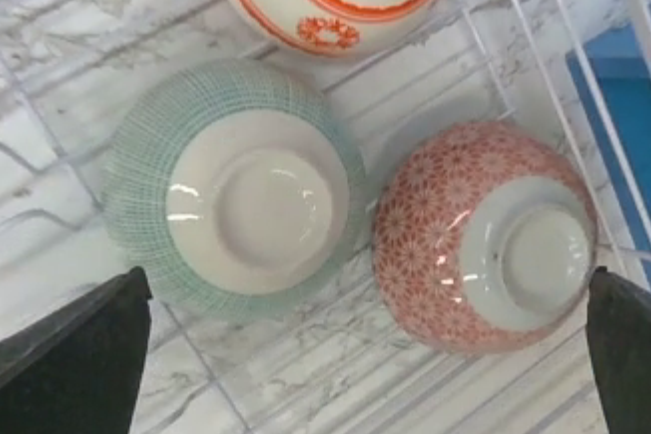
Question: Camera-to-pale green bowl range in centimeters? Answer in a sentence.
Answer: The depth is 29.6 centimeters.

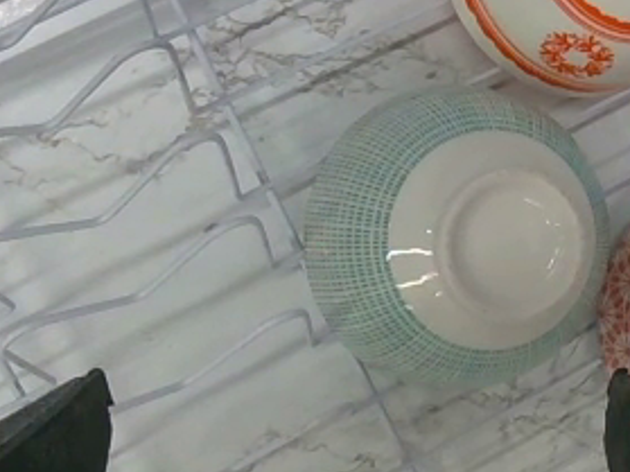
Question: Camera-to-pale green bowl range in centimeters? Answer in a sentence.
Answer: The depth is 28.9 centimeters.

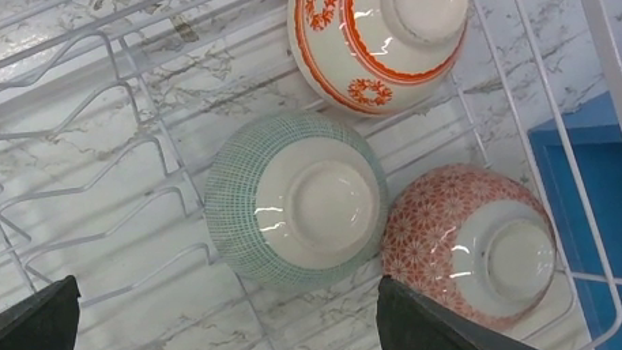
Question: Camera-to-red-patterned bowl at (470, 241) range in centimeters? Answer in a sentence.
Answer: The depth is 30.5 centimeters.

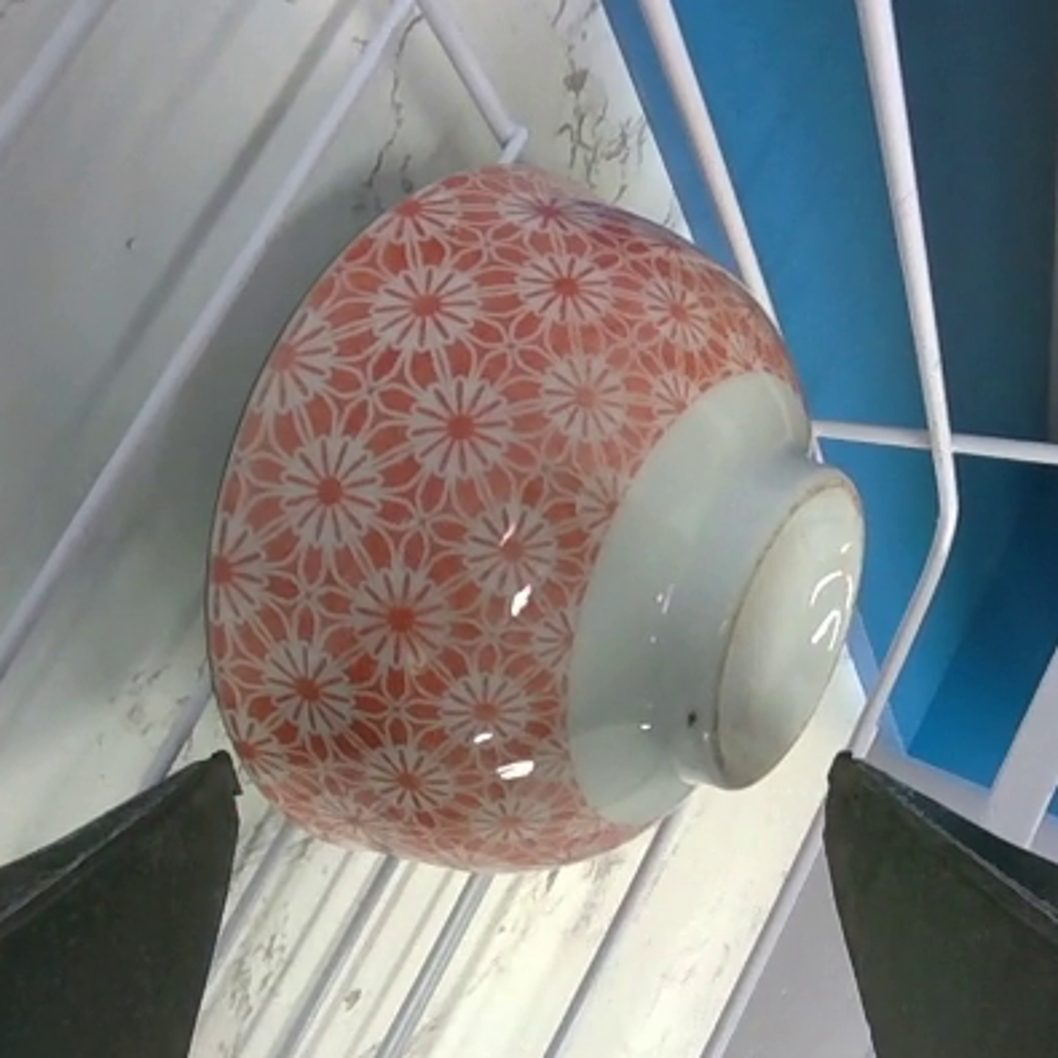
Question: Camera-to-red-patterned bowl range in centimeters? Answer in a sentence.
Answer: The depth is 12.5 centimeters.

